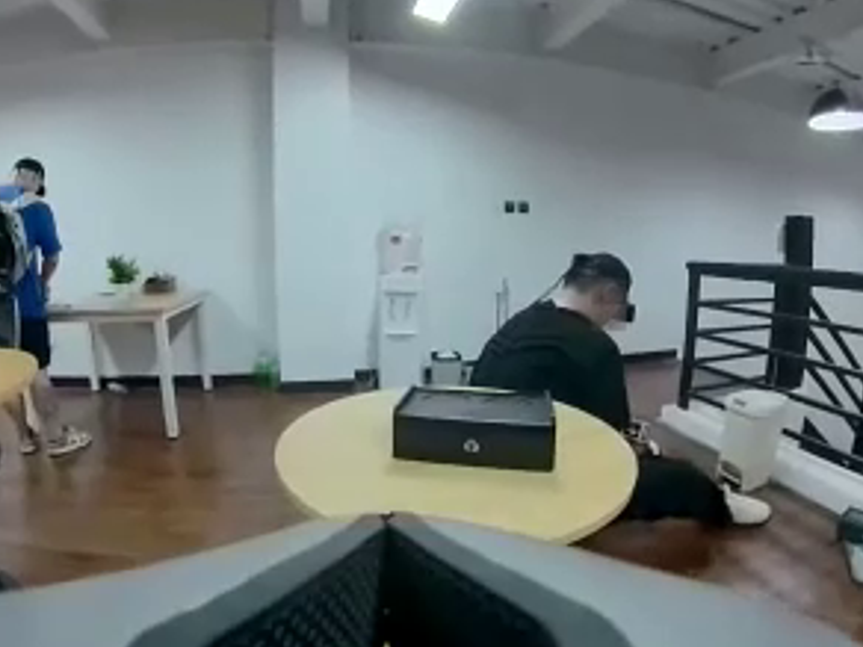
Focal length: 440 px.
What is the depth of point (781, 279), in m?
1.680
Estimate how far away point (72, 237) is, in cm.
297.4
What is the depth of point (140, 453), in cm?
212.8
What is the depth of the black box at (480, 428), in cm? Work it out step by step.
True span ≈ 23.1 cm
Opposite edges: (395, 421), (554, 435)
Span in the image = √((554 - 395)² + (435 - 421)²) = 160 px
Distance = focal length × true span / span in the image = 440 × 23.1 / 160 = 63.5 cm
